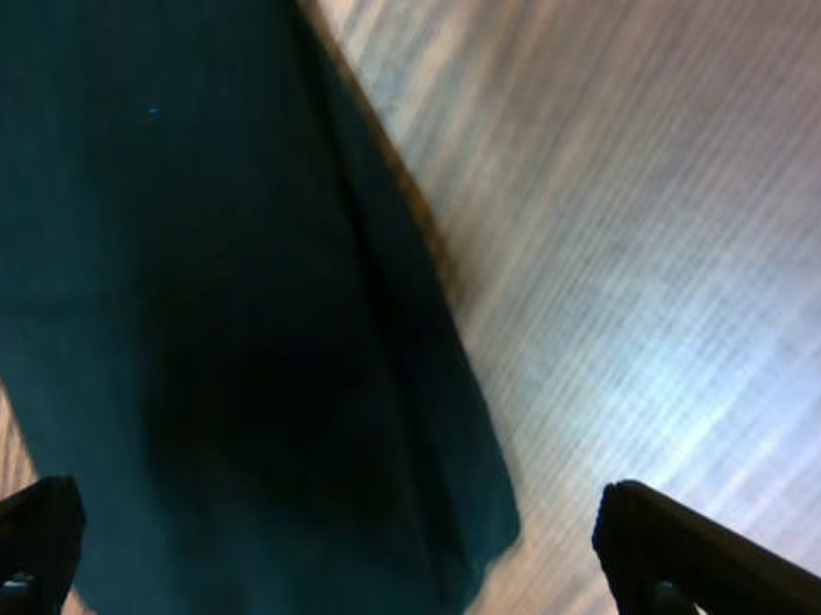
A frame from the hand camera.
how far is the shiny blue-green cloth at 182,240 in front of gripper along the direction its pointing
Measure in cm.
5.5 cm
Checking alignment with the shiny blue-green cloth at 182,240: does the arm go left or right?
Left
